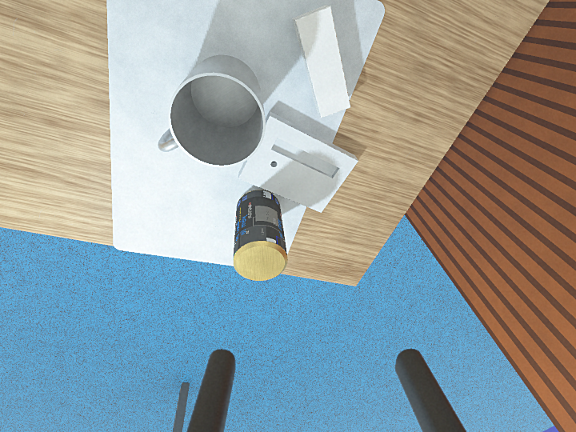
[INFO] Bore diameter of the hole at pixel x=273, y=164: 0.9 centimetres
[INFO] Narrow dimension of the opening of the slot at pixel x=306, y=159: 1.8 centimetres
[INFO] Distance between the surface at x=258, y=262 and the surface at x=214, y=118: 18.4 centimetres
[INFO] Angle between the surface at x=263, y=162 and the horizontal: 0°
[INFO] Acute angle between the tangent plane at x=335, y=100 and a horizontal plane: 0°
